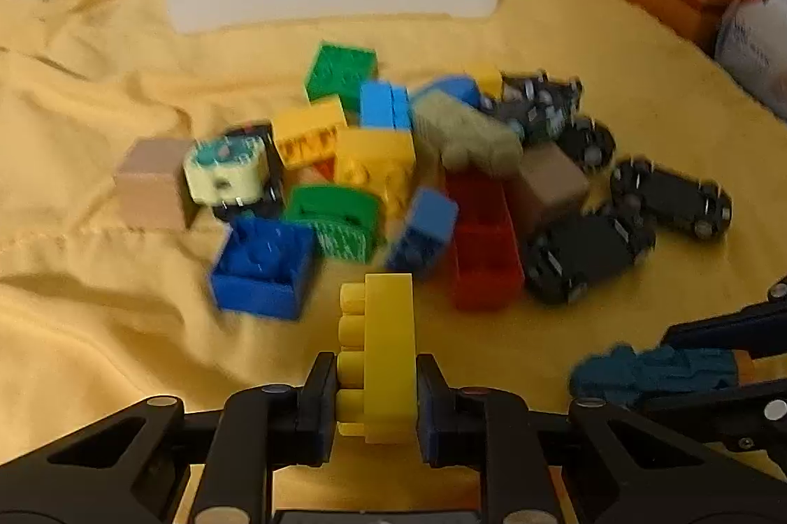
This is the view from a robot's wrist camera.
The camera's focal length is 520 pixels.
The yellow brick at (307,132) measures 1.2 inches across.
